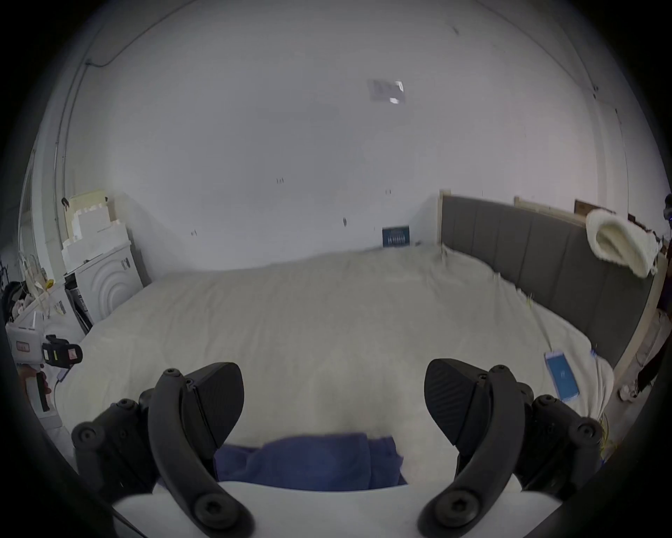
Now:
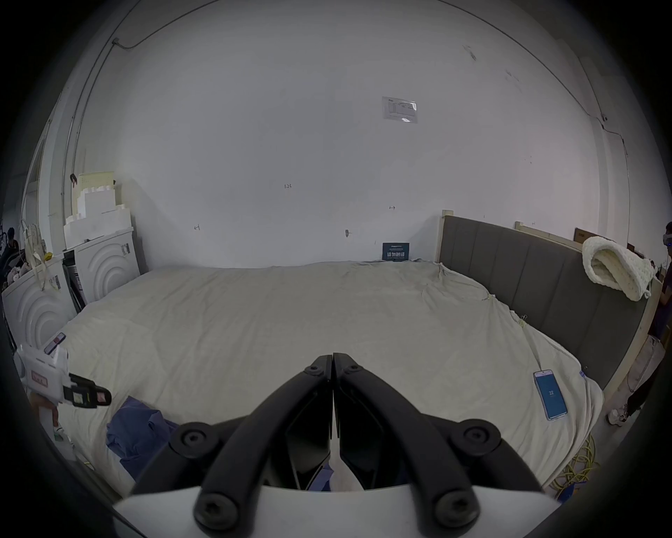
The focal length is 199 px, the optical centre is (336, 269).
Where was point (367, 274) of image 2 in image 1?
[369, 262]
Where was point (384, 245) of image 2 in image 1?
[384, 231]
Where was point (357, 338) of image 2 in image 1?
[364, 330]
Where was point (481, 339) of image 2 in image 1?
[489, 322]
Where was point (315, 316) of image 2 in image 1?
[320, 311]
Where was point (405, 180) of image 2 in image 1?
[399, 163]
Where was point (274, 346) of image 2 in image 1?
[281, 346]
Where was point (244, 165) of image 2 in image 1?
[233, 165]
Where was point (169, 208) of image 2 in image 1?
[164, 217]
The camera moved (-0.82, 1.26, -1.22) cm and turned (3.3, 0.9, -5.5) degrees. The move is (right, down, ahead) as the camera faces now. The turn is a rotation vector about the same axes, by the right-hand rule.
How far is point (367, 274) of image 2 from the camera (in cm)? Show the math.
In image 1: (369, 262)
Lens distortion: small
Corrected for the turn = (369, 262) rotated by (-3.3, -0.9, 5.5) degrees = (366, 276)
Disparity in y = 276 - 274 = 2 px, too small to triangulate
Depth by eye ≈ 97.3 cm
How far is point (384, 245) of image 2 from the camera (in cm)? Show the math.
In image 1: (384, 231)
Lens distortion: small
Corrected for the turn = (384, 231) rotated by (-3.3, -0.9, 5.5) degrees = (383, 247)
Disparity in y = 247 - 245 = 2 px, too small to triangulate
Depth by eye ≈ 119.5 cm
